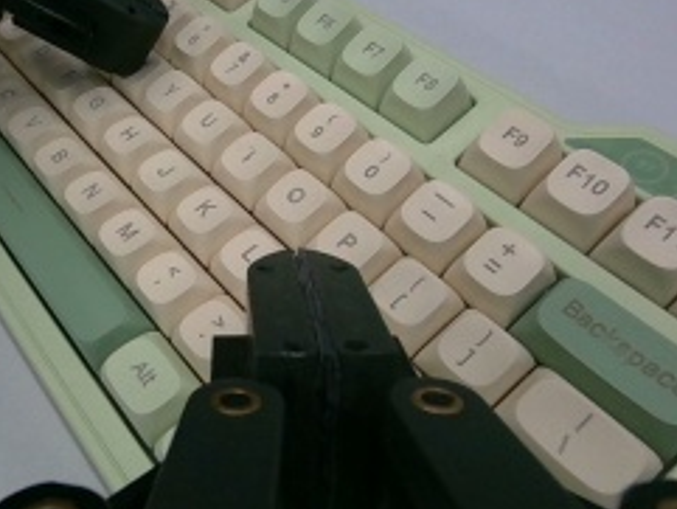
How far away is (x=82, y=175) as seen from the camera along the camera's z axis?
0.536 ft

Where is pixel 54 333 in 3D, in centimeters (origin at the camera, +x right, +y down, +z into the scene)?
(-7.1, 2.0, 14.4)

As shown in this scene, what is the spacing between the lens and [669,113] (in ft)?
0.678

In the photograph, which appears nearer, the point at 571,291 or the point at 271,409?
the point at 271,409

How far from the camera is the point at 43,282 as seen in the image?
5.86 inches

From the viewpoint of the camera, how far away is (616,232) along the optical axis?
0.466 ft

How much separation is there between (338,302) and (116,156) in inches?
4.29

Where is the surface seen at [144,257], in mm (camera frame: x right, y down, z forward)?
(-49, 1, 149)

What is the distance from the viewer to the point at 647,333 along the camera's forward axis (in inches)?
5.07

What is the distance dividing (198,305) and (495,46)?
15.0 cm

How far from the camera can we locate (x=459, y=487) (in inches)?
2.21

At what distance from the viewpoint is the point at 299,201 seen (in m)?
0.154

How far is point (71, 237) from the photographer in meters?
0.155

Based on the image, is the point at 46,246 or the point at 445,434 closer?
the point at 445,434

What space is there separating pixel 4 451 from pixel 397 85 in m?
0.143

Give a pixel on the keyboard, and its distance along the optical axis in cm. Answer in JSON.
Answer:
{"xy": [237, 164], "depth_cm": 16.2}

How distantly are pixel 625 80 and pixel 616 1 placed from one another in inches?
1.60

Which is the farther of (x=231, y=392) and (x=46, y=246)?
(x=46, y=246)
